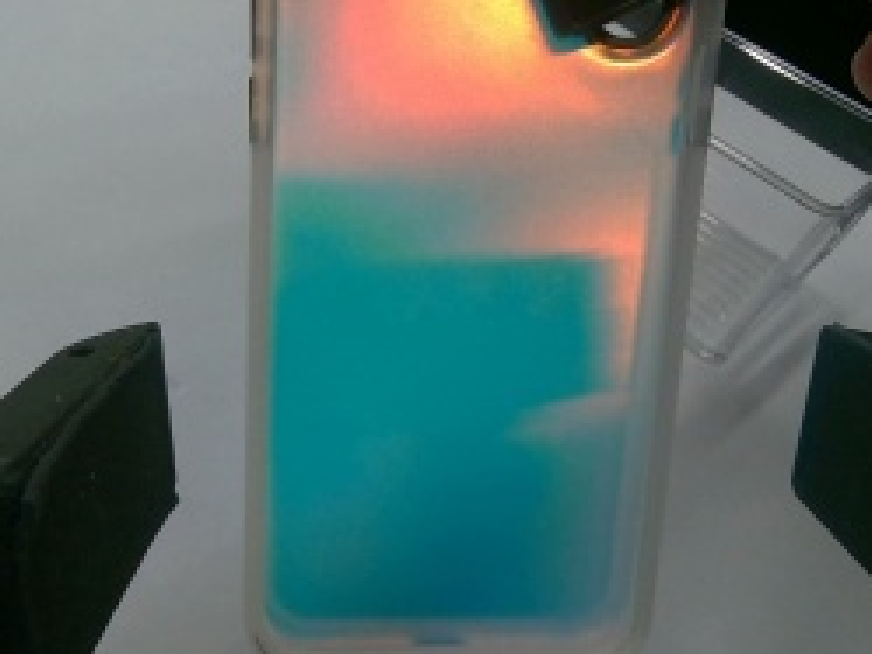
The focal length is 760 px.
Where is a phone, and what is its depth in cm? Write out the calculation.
Location: (481, 152)
Opposite edges: (253, 303), (684, 309)
Span in pixels = sqrt((684 - 253)**2 + (309 - 303)**2) = 431 px
Real span ~ 7.1 cm
Depth = focal length * real span / span in pixels = 760 * 7.1 / 431 = 12.5 cm
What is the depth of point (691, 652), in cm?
20.5
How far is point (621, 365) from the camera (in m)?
0.126
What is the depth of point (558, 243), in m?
0.122
